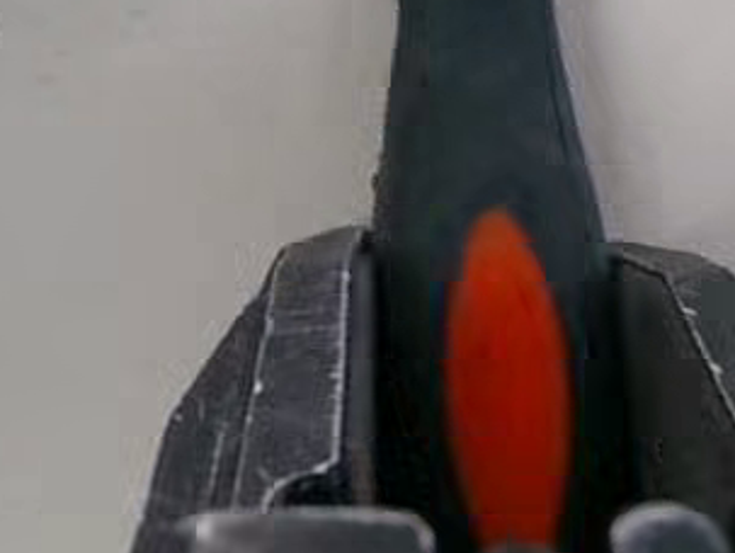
[request] What's the spatial distance between the orange-and-black screwdriver @ (481,268) and point (3,384)? I need it in centimeters.
[reply] about 5.5 centimetres
[request] What's the distance between point (731,338) and point (631,326)? I need it in centimeters.
[reply] about 1.6 centimetres
[request] Where along the depth axis is the orange-and-black screwdriver @ (481,268), counting from the camera? I need it in centimeters.
[reply] about 8.9 centimetres
